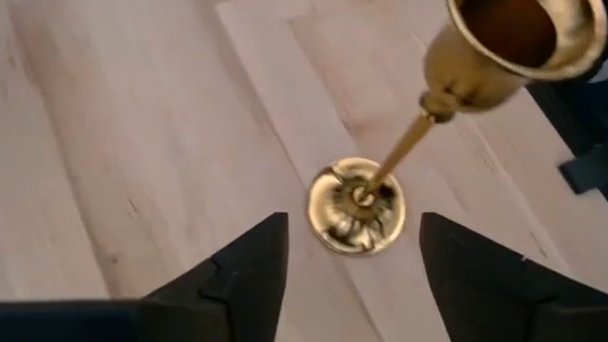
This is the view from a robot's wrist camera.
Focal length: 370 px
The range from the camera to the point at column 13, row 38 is 281 mm.
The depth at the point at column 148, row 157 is 259 mm.
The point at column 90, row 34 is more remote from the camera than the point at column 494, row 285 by 219 mm.
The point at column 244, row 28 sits 292 mm from the camera.
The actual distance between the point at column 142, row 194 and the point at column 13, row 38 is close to 160 mm.
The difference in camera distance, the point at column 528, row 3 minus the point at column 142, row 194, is -174 mm.
